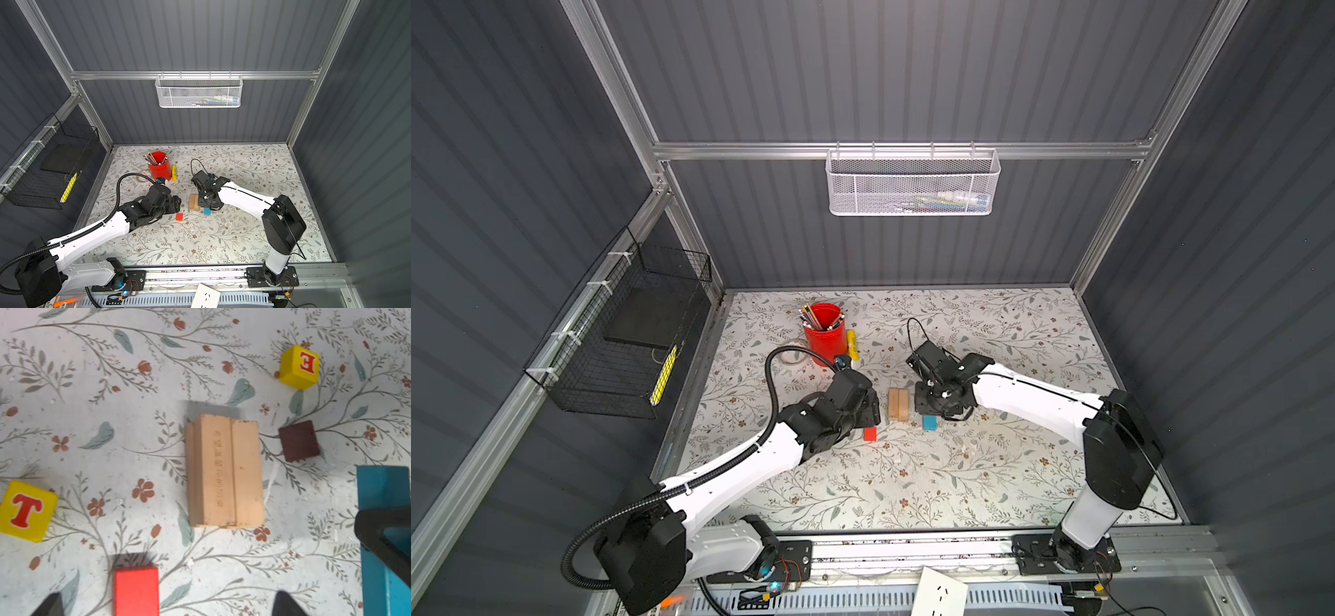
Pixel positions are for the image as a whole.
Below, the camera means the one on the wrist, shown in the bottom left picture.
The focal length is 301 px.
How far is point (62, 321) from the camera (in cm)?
23.5
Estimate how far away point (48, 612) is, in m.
0.083
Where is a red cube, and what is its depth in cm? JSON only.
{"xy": [136, 594], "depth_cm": 19.6}
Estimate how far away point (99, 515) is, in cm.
21.4
